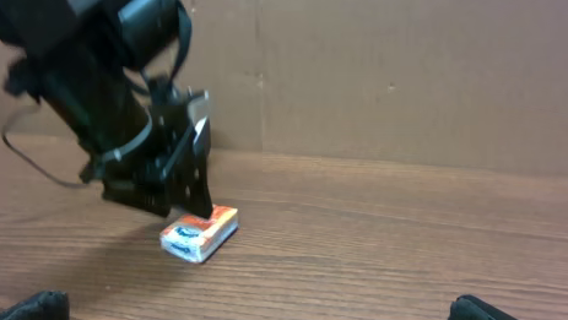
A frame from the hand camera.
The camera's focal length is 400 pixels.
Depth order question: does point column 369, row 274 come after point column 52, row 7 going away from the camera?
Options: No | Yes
Yes
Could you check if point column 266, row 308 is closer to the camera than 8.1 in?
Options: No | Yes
No
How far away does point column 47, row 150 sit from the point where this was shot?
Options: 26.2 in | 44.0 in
26.2 in
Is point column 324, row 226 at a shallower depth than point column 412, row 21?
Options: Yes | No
Yes
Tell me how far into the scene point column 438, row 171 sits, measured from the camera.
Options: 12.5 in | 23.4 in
23.4 in
